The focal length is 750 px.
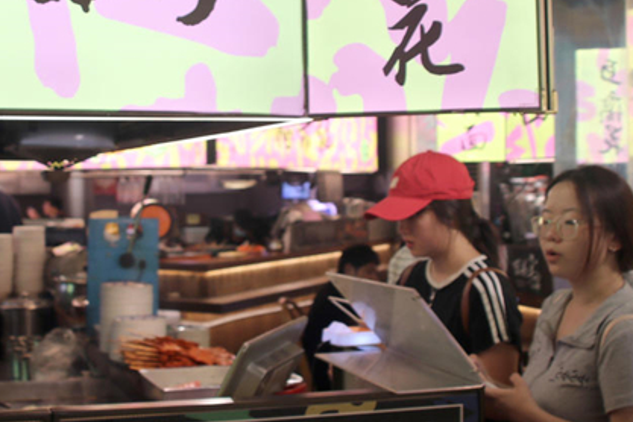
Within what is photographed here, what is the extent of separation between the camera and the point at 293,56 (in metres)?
1.49

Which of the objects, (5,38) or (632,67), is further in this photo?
(632,67)

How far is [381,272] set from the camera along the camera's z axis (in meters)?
9.35

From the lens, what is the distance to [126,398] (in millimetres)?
3085

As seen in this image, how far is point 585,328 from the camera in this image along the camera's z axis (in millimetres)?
2083

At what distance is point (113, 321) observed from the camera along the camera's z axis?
3753 mm

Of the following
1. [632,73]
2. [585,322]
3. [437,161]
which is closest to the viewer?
[585,322]

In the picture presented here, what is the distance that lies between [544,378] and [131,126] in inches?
56.0

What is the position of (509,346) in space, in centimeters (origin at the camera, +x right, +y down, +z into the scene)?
(63, 45, 260)

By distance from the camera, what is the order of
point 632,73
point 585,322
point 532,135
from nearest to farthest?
point 585,322 < point 632,73 < point 532,135

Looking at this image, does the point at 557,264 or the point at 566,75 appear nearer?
the point at 557,264

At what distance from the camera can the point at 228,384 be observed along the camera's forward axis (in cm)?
186

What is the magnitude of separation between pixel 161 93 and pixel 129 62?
0.08 meters

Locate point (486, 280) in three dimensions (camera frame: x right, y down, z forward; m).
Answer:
(0.58, 0.23, 2.68)

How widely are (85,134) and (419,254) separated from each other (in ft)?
4.28

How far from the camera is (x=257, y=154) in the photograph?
816cm

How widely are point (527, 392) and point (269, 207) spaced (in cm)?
1258

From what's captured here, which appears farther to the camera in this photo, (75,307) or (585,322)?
(75,307)

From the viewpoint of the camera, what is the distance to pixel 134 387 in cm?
298

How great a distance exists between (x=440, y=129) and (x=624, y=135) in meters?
2.43

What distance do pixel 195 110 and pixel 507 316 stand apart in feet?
5.28

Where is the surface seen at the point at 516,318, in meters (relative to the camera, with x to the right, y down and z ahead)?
(0.68, 0.36, 2.68)

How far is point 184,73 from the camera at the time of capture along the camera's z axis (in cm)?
140
